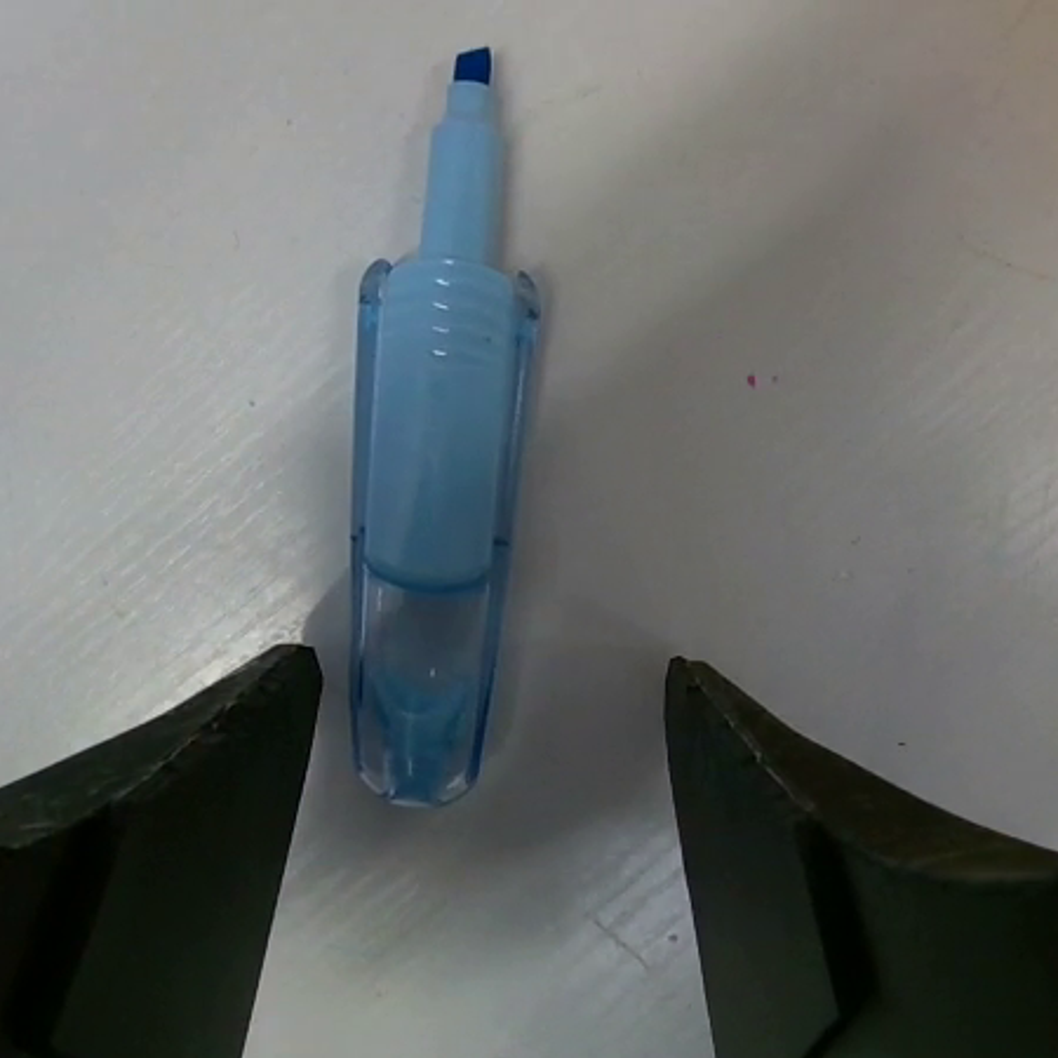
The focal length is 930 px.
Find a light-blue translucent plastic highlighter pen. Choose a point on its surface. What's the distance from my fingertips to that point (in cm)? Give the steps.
Where the fingertips would meet: at (484, 676), depth ≈ 14.9 cm
Light-blue translucent plastic highlighter pen: at (445, 323), depth ≈ 13.3 cm
Ahead = object depth - fingertip depth = 13.3 - 14.9 = -1.6 cm
Right of the fingertips ≈ -0.5 cm
Down from the fingertips ≈ -5.2 cm
Distance = √(ahead² + right² + down²) = √((-1.6)² + (-0.5)² + (-5.2)²) = 5.5 cm
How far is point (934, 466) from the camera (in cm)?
14.6
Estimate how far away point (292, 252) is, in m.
0.144
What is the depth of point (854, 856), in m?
0.068
